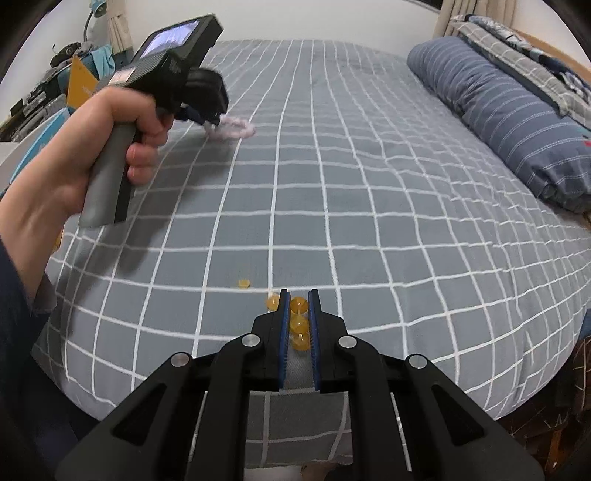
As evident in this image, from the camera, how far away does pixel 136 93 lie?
0.105 meters

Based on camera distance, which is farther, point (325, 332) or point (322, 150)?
point (322, 150)

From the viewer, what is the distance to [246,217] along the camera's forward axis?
7.87 inches

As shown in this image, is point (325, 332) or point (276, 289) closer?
point (325, 332)

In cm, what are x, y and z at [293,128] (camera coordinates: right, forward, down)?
(-1.1, 30.3, -16.5)

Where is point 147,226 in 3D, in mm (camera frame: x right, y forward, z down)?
(-152, 188, -15)

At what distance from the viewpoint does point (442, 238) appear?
20.9 cm

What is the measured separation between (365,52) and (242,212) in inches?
40.96

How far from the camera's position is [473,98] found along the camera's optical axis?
0.400 metres

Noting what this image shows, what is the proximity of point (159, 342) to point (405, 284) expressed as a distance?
0.653 ft

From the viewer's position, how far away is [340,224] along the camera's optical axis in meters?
0.206

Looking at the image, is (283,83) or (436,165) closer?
(436,165)

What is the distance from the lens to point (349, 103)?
409 mm

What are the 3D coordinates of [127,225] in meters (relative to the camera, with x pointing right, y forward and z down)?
(-0.181, 0.187, -0.016)

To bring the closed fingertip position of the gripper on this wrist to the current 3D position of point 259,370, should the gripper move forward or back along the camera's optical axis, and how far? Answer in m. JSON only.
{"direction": "back", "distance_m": 0.065}

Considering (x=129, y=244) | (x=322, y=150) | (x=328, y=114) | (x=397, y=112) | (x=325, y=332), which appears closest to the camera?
(x=325, y=332)

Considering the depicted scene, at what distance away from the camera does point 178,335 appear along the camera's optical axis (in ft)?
0.440

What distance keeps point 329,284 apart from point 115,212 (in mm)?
168

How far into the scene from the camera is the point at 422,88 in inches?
25.49

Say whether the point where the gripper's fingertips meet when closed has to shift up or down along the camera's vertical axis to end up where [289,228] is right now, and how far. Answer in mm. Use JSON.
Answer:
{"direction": "up", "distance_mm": 48}

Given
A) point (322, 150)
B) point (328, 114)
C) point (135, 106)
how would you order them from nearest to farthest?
point (135, 106)
point (322, 150)
point (328, 114)

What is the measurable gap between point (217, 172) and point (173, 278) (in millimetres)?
128

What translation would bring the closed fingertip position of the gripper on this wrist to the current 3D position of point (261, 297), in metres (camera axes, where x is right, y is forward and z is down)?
(-0.030, 0.029, 0.004)

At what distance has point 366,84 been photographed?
547mm

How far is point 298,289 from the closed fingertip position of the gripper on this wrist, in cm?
3.6

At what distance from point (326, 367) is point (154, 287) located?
0.503ft

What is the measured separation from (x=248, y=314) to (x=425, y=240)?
17.9 centimetres
